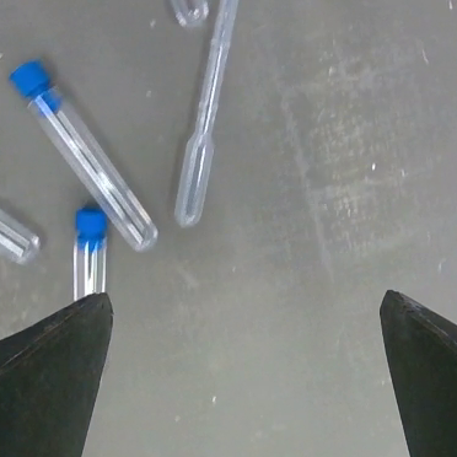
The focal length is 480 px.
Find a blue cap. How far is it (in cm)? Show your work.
Pixel: (28, 78)
Opposite edges: (16, 89), (45, 70)
Span in pixels = √((45 − 16)² + (89 − 70)²) = 35 px
True span ≈ 1.3 cm
Depth = focal length × true span / span in pixels = 480 × 1.3 / 35 = 17.8 cm
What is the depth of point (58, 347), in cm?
10.8
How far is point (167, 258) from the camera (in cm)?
22.3
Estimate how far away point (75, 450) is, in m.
0.120
